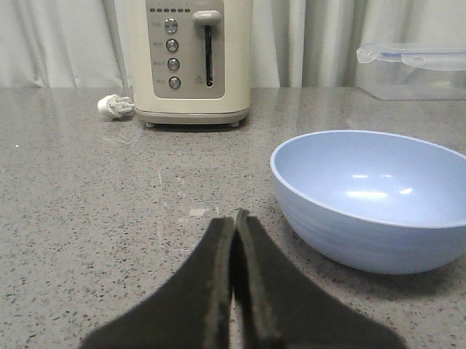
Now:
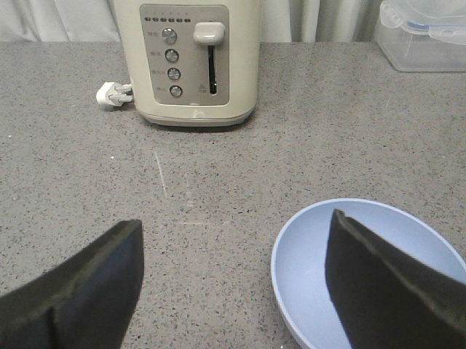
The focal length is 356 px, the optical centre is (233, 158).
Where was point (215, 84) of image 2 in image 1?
[211, 76]
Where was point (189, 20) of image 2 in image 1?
[189, 10]
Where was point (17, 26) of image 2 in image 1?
[30, 73]
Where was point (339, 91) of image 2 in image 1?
[328, 110]
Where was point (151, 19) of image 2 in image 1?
[156, 10]
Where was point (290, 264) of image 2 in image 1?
[290, 183]
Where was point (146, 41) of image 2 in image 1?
[150, 32]
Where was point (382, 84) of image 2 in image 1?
[367, 106]
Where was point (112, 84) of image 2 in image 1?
[113, 96]
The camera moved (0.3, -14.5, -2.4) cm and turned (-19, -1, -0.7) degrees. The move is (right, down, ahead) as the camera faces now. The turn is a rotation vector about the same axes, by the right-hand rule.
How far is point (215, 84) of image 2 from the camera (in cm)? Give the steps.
Match in image 1: (211, 76)
Lens distortion: small
With the camera's turn undone = (211, 76) rotated by (19, 1, 0.7) degrees = (216, -64)
Shift in y = -64 - 84 = -148 px
Pixels from centre = -64 - 158 = -222 px
Depth = (focal length * move down - pixels from centre * move ahead) / shift = (356 * (-14.5) - (-222) * (-2.4)) / (-148) = (-5162 - 532.8) / (-148) = -5694.8 / (-148) = 38.5 cm
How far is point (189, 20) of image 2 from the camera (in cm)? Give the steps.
Match in image 1: (189, 10)
Lens distortion: small
With the camera's turn undone = (189, 10) rotated by (19, 1, 0.7) degrees = (189, -158)
Shift in y = -158 - 20 = -178 px
Pixels from centre = -158 - 158 = -316 px
Depth = (focal length * move down - pixels from centre * move ahead) / shift = (356 * (-14.5) - (-316) * (-2.4)) / (-178) = (-5162 - 758.4) / (-178) = -5920.4 / (-178) = 33.3 cm
